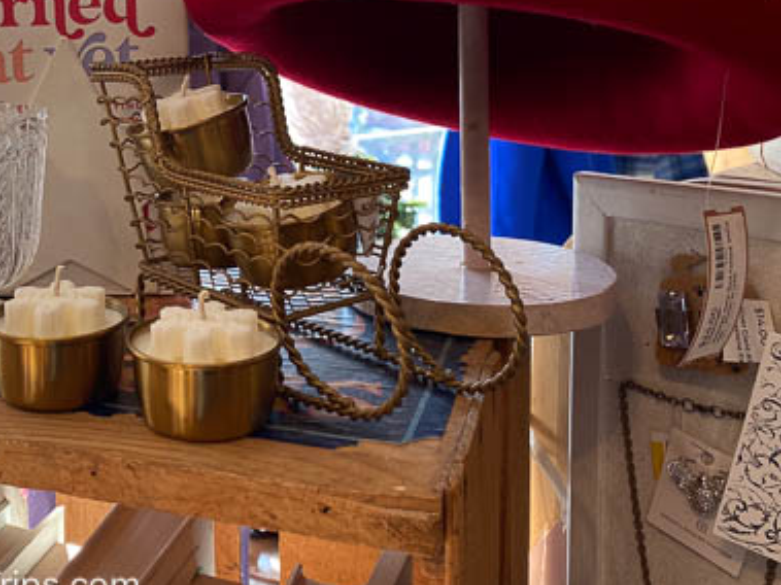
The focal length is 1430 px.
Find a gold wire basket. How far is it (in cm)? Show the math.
Location: (268, 221)
Edge pixels: (95, 69), (479, 390)
Apparent size = √((479 − 95)² + (390 − 69)²) = 500 px
Physical size ≈ 25.4 cm
Depth = focal length × physical size / apparent size = 1430 × 25.4 / 500 = 72.6 cm
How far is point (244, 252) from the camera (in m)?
0.704
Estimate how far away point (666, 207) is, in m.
0.878
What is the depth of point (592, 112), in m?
0.906
